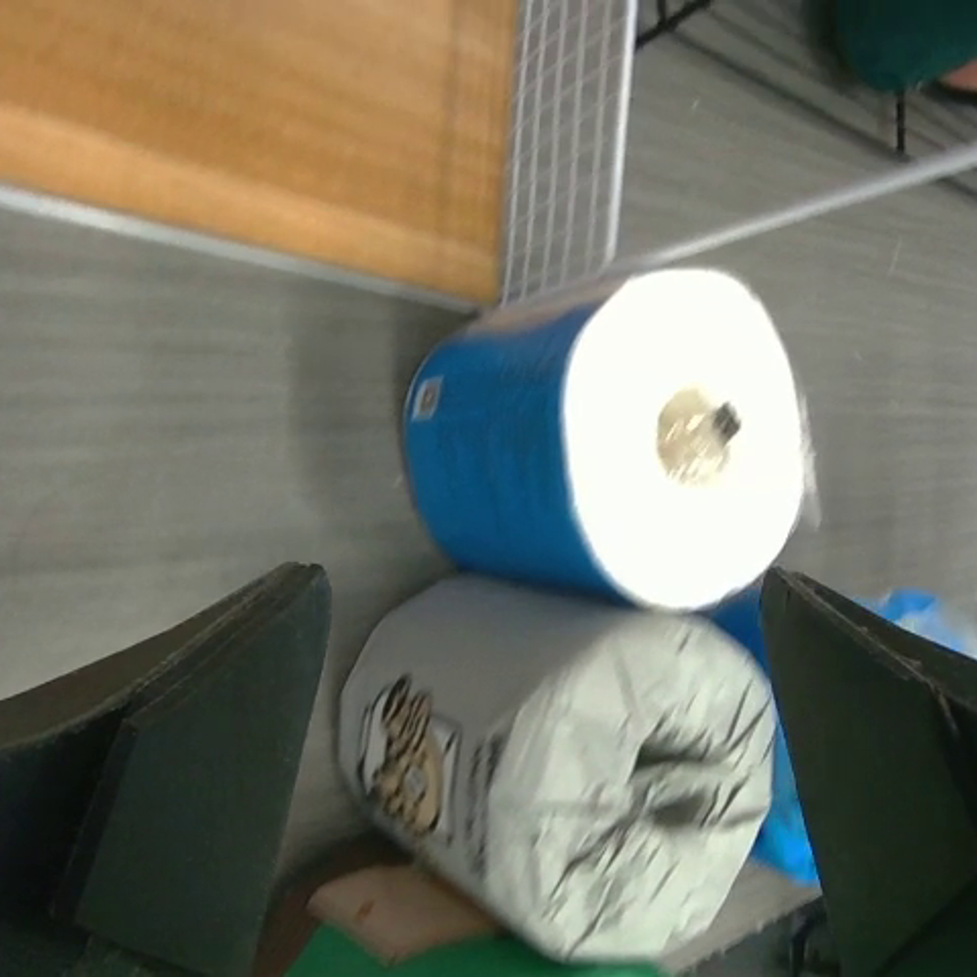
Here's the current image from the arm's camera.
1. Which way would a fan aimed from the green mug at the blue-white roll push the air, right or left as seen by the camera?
left
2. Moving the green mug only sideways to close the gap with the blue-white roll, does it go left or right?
left
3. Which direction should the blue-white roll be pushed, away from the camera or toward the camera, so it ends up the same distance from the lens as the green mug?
away from the camera
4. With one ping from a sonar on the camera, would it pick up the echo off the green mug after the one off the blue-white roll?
yes
